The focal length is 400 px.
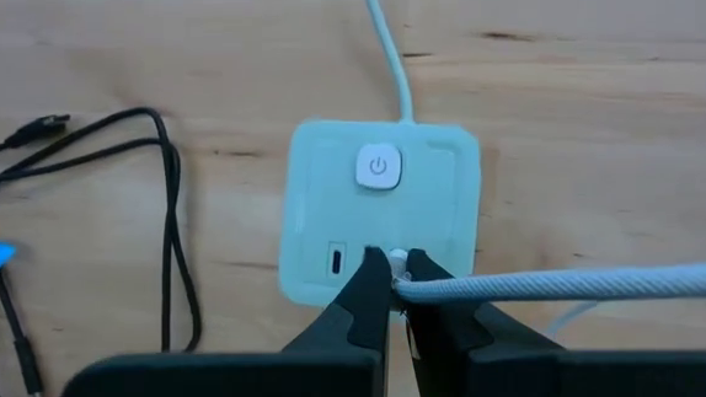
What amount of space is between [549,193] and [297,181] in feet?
0.444

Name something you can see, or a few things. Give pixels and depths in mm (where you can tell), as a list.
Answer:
- small slot port (335, 261): 138 mm
- white braided USB cable (582, 280)
- round power button (379, 167): 134 mm

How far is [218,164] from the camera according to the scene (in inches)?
9.58

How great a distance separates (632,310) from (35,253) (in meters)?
0.361

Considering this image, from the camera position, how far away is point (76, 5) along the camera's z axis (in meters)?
0.271

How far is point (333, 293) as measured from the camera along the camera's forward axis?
13.8cm

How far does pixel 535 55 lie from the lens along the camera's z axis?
0.678 ft

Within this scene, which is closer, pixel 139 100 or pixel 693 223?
pixel 693 223

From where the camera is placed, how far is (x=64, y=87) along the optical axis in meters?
0.270

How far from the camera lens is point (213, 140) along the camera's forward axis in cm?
24.5

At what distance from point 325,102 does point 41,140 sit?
0.198m

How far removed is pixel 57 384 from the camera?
0.262m

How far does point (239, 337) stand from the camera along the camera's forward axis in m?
0.236

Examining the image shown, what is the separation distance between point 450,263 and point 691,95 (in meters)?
0.164

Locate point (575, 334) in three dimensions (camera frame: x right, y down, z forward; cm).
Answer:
(11.2, 6.9, 19.8)

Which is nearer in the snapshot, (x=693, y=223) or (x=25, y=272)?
(x=693, y=223)

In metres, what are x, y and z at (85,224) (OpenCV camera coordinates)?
(-0.175, 0.017, 0.262)

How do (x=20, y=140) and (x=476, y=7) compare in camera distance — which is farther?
(x=20, y=140)
